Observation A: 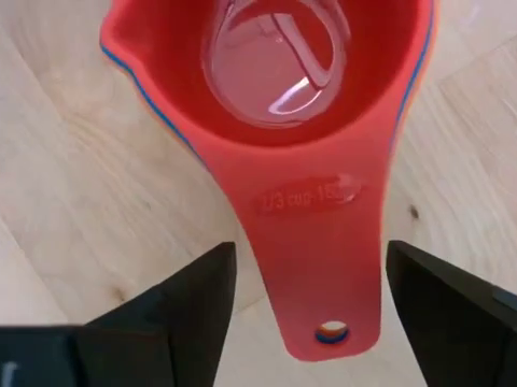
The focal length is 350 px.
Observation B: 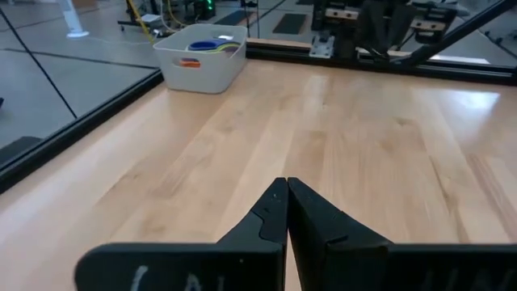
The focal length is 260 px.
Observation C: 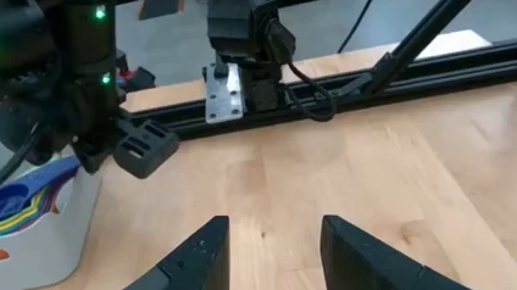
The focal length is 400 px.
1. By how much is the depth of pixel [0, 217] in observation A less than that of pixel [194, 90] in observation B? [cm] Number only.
34.7
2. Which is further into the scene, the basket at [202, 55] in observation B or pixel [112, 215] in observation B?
basket at [202, 55] in observation B
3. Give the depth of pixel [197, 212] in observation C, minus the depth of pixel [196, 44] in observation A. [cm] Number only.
30.4
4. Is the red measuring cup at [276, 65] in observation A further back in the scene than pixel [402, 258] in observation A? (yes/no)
yes
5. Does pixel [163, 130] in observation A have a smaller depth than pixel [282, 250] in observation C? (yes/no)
yes
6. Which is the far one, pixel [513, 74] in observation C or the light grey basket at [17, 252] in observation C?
pixel [513, 74] in observation C
